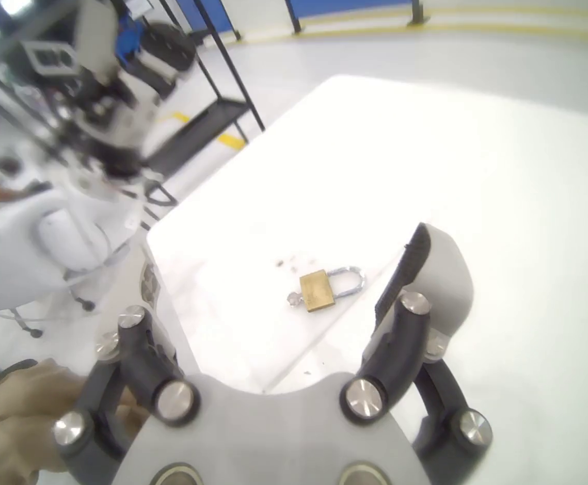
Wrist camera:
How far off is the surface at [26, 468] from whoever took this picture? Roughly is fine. Depth: 43 centimeters.
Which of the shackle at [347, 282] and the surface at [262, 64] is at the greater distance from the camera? The surface at [262, 64], I'd say.
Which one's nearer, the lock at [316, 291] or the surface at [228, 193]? That would be the lock at [316, 291].
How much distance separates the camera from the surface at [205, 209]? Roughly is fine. About 48 centimeters from the camera.
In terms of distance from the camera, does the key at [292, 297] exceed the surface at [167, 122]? no
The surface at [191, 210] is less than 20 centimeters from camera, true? no
